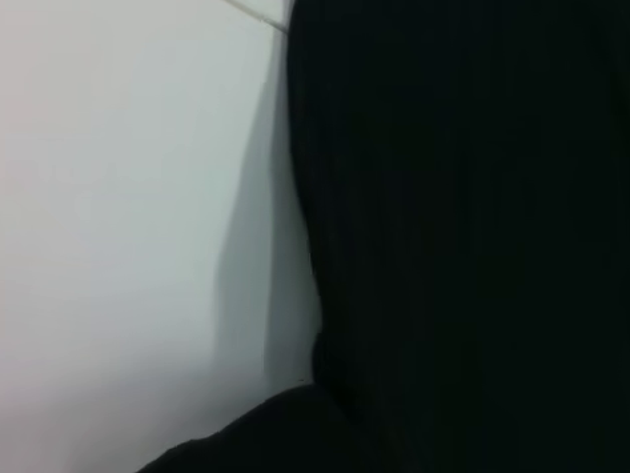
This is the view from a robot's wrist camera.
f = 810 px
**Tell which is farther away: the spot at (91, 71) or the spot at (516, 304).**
The spot at (516, 304).

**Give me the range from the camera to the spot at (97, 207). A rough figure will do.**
About 278 millimetres.

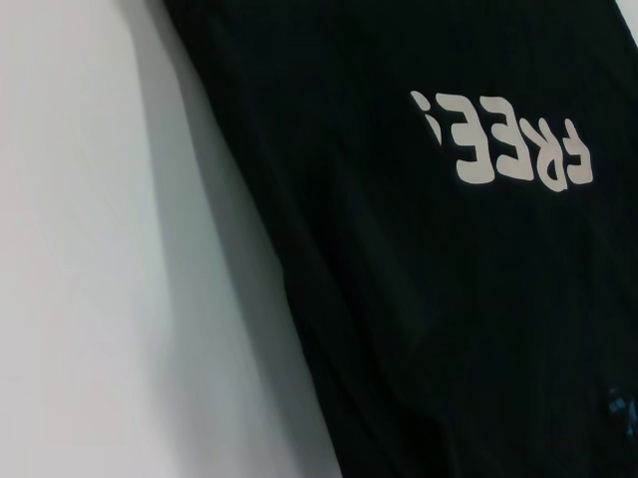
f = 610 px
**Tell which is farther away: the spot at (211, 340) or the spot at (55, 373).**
The spot at (211, 340).

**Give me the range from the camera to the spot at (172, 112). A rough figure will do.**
About 228 millimetres.

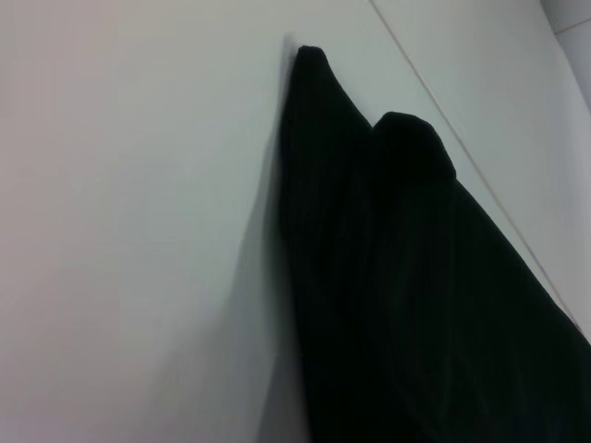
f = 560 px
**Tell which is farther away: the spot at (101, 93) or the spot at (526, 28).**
The spot at (526, 28).

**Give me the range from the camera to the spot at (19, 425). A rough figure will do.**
About 127 millimetres.

